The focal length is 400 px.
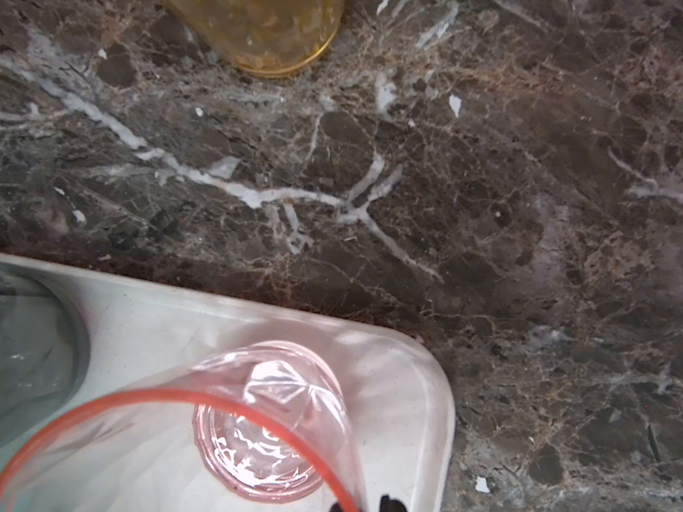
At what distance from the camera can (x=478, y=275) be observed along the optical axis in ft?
0.563

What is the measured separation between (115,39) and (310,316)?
0.454 feet

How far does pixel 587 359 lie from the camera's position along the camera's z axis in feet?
0.549

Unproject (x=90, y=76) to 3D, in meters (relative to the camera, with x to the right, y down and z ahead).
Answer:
(-0.106, -0.070, 0.183)

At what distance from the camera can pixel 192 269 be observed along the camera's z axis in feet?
0.582

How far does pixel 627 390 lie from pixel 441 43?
165mm

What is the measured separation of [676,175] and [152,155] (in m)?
0.228

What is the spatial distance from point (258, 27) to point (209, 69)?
0.183 feet

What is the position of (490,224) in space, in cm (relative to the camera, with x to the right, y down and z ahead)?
(6.6, -1.2, 17.2)

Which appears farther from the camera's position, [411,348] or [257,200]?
[257,200]

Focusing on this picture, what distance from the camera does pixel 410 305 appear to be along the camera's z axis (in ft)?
0.565

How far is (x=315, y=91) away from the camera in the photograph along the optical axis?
0.179 m

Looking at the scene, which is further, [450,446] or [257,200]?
[257,200]

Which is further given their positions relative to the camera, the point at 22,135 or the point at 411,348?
the point at 22,135

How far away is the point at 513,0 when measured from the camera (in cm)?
17.7

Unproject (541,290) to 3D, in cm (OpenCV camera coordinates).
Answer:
(8.9, 1.5, 17.0)

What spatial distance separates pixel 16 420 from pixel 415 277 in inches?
6.16

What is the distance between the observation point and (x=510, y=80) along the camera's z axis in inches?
6.90

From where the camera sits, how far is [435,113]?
0.577ft

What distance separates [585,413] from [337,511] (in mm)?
141

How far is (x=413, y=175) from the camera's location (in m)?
0.175
